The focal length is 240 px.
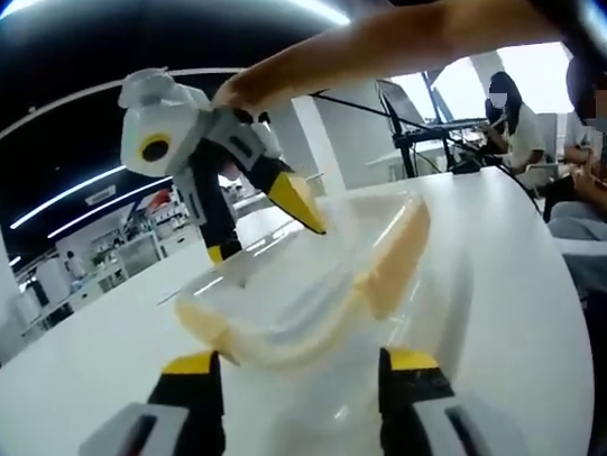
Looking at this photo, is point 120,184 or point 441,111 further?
point 120,184

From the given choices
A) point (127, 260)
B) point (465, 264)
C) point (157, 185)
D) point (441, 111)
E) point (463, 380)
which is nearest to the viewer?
point (463, 380)

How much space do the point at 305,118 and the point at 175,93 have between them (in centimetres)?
470.1

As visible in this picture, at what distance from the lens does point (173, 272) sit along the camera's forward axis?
62.4 cm

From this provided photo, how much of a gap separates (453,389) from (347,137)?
5656 millimetres

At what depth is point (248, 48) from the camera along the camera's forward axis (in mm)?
2572

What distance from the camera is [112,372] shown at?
19.3 centimetres

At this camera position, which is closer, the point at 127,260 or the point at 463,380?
the point at 463,380

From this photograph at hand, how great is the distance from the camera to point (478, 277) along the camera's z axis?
16.9cm

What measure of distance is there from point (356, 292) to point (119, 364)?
1.104 ft

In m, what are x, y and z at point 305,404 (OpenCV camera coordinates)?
(0.002, 0.111, 0.119)

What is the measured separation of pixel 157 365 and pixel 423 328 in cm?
27.3

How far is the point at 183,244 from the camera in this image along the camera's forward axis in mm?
2175

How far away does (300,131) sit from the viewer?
4.372 m

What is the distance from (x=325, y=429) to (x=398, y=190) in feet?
2.017

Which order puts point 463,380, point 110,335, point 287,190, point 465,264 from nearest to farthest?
point 463,380
point 287,190
point 465,264
point 110,335

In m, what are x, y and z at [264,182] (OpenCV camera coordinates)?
(-0.029, -0.034, 0.175)

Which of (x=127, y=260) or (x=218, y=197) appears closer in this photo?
(x=218, y=197)

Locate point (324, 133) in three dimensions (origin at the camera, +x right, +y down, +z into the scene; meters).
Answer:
(0.457, -2.005, 4.727)

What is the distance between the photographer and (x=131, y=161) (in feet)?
0.530

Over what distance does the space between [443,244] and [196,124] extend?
29.2cm

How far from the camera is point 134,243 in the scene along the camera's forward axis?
176.6 centimetres

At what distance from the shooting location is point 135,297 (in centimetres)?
51.8
